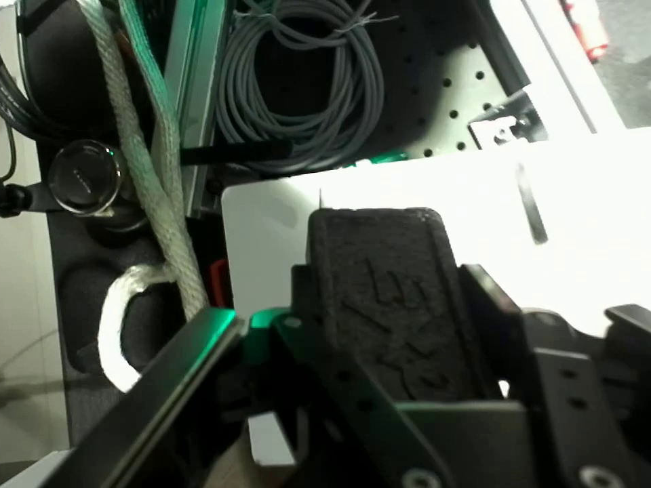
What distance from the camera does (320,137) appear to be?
1.256ft

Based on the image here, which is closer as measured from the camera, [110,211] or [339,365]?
[339,365]

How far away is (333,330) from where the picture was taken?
0.448ft

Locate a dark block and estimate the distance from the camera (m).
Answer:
[382,238], 0.166 m

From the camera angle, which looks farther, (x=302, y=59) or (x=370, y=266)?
(x=302, y=59)

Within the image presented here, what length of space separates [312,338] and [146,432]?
4.2 centimetres

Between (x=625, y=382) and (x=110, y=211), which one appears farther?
(x=110, y=211)

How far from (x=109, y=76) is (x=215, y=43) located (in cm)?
8.4

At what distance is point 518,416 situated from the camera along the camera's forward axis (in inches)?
3.80

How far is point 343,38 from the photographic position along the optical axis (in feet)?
1.30

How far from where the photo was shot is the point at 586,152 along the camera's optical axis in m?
0.34

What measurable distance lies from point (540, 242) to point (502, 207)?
34 mm

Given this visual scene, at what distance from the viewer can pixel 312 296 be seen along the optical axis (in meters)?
0.14

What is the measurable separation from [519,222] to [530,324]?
23.2 cm

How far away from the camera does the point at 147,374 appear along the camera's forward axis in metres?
0.10

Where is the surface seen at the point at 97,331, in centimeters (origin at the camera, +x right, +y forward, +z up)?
(-19.1, 40.8, -7.3)

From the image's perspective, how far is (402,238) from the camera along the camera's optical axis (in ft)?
0.55

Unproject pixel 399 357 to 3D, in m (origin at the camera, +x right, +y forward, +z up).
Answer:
(0.020, 0.137, -0.031)
